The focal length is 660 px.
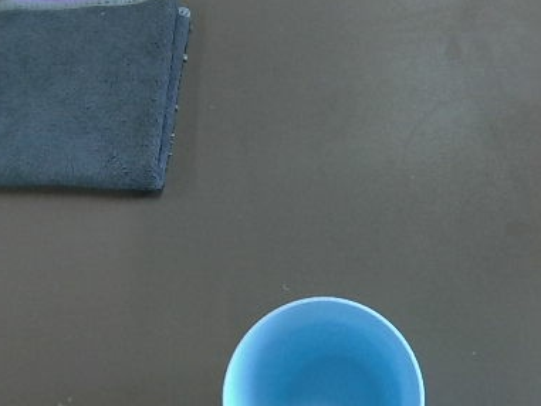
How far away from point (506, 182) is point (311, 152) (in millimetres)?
108

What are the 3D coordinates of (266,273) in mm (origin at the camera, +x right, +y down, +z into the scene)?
(-2, 38, 351)

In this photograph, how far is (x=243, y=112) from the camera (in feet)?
1.263

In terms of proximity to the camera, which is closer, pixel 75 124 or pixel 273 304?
pixel 273 304

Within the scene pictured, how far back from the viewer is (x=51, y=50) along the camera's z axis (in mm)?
406

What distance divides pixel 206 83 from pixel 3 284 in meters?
0.160

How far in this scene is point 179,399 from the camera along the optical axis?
0.336 meters

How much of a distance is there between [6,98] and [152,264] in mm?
134

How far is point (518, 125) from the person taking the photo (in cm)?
35.7

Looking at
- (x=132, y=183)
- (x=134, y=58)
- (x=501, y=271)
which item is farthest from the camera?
(x=134, y=58)

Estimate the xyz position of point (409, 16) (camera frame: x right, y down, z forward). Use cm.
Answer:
(8.3, -11.1, 39.0)

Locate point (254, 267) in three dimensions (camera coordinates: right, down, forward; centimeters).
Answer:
(-0.8, 3.5, 35.3)

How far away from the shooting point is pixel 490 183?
349 mm

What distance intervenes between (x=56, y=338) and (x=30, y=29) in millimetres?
187

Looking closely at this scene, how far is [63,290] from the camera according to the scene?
0.365 m

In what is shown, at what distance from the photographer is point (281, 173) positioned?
369 millimetres

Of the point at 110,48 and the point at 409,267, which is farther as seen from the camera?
the point at 110,48

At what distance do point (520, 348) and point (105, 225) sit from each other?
23.2cm

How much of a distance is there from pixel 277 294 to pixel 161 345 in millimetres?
66

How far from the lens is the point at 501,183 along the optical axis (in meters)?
0.348

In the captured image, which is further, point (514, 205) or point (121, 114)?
point (121, 114)

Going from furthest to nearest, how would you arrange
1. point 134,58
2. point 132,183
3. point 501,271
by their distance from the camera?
point 134,58 → point 132,183 → point 501,271

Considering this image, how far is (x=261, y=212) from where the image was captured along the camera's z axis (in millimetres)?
363
